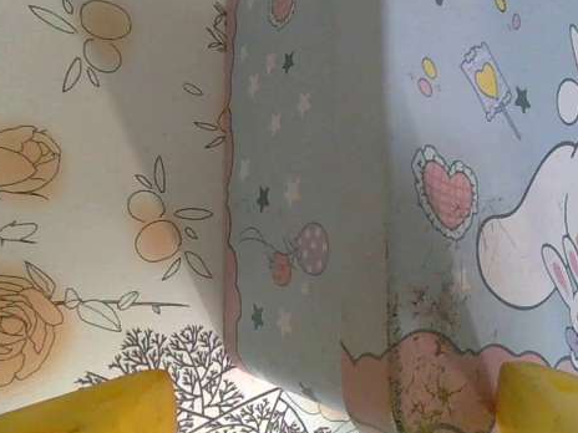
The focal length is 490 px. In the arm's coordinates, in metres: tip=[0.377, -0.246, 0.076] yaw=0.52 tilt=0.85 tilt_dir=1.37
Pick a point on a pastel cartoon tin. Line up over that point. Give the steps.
Pastel cartoon tin: pixel (334, 138)
Going straight down, the gripper lands at: (335, 390)
Gap right in the image ≈ -0.002 m
Gap up in the image ≈ 0.049 m
Image right, in the arm's axes = (cos(yaw), sin(yaw)) = (cos(0.52), sin(0.52)) = (0.868, 0.497)
Image up, in the arm's axes = (-sin(yaw), cos(yaw)) = (-0.497, 0.868)
Move = gap right × image right + gap up × image up = -0.002 × (0.868, 0.497) + 0.049 × (-0.497, 0.868) = (-0.026, 0.042) m
Target = tip + move = (0.377, -0.246) + (-0.026, 0.042) = (0.351, -0.204) m
Length of the move = √((-0.026)² + 0.042²) = 0.049 m
Already lined up (within 0.02 m)? 0.049 ≥ 0.02, so no
